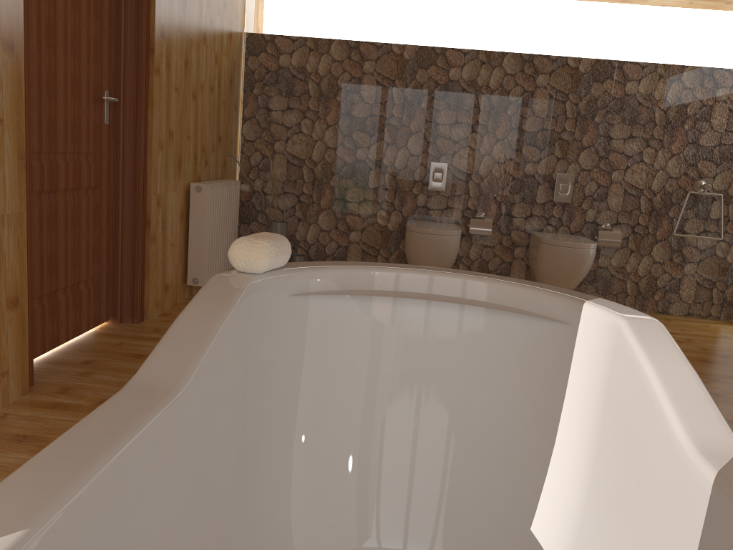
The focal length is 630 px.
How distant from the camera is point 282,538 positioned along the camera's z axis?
132 cm

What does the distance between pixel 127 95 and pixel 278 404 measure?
2233 mm

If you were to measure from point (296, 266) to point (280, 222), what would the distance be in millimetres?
3012

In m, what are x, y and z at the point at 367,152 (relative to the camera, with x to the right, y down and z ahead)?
(0.01, -0.87, 4.52)

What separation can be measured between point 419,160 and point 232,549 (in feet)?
12.0

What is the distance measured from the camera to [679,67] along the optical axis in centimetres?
425

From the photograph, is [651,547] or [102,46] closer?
[651,547]

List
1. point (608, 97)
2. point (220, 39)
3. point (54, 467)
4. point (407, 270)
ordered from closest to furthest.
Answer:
point (54, 467)
point (407, 270)
point (220, 39)
point (608, 97)

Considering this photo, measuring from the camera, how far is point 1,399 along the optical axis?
2138 millimetres

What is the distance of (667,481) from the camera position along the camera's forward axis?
90 centimetres

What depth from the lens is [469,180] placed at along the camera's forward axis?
4497mm

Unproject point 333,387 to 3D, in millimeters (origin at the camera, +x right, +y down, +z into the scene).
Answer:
(-76, 258, 1454)

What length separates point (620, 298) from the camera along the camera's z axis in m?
4.56

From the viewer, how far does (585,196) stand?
4448 mm

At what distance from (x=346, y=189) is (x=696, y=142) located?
2.42m

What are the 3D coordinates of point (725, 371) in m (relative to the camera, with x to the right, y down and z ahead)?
(1.87, 0.50, 3.31)

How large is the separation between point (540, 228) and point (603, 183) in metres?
0.52

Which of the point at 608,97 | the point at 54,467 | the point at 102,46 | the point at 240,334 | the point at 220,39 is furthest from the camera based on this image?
the point at 608,97

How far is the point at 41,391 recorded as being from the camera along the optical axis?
2.32 m

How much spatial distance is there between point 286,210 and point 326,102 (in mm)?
822

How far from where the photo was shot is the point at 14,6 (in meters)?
2.01

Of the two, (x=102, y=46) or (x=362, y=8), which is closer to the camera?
(x=102, y=46)

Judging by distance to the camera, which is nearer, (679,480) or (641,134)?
(679,480)
